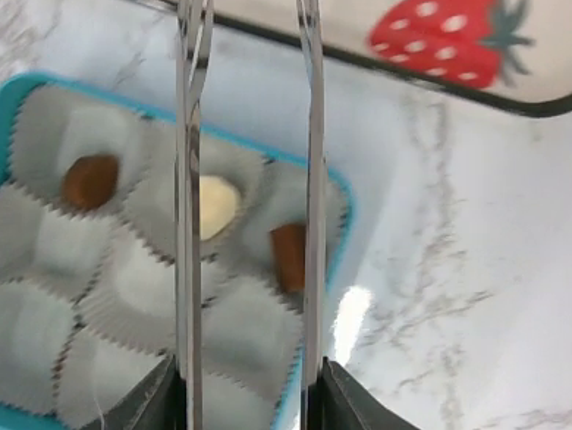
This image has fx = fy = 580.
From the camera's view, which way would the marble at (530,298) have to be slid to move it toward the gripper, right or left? Left
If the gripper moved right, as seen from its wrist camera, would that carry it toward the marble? Yes
